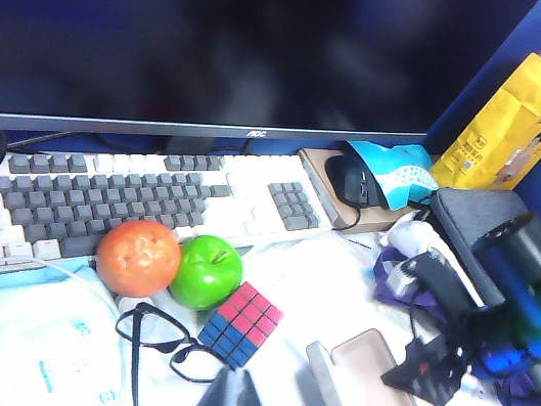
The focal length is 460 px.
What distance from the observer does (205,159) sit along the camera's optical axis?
619 mm

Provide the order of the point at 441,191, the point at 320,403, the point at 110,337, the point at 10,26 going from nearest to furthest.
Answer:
the point at 10,26 → the point at 110,337 → the point at 320,403 → the point at 441,191

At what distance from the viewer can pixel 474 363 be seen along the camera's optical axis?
0.420 m

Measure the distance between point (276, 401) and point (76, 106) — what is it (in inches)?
13.69

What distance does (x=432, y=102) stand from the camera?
2.039 ft

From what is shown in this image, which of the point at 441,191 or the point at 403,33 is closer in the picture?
the point at 403,33

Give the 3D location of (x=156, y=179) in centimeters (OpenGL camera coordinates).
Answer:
(-13.8, 2.9, -56.7)

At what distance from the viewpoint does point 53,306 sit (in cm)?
41.7

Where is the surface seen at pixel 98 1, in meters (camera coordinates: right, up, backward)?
(-0.115, 0.135, -0.311)

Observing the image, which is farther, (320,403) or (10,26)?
(320,403)

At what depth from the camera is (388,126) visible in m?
0.617

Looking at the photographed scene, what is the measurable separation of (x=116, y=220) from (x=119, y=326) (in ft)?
0.406

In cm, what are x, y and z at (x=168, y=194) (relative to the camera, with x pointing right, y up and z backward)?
(-12.2, 1.0, -55.9)

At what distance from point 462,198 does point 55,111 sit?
2.069 feet

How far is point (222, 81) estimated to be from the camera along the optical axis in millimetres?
418

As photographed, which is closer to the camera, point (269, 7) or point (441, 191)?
point (269, 7)

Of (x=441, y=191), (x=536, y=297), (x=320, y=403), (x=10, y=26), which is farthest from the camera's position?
(x=441, y=191)

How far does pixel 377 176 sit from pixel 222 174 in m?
0.291

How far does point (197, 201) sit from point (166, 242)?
0.128 m

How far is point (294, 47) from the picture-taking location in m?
0.422

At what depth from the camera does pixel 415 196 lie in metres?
0.801

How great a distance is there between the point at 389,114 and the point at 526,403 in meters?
0.426

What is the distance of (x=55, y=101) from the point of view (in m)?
0.360
